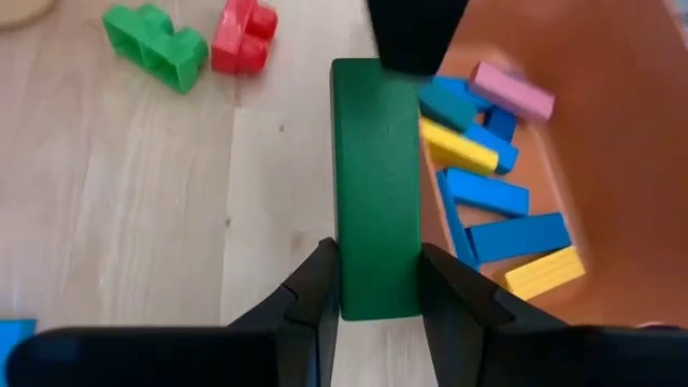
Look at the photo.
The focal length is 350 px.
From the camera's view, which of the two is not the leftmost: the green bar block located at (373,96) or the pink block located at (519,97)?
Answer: the pink block
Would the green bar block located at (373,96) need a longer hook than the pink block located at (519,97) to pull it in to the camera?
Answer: no
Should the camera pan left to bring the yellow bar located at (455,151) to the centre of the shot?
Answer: no
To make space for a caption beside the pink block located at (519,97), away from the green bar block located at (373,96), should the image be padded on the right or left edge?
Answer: right
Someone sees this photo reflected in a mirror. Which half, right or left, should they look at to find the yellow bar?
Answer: left
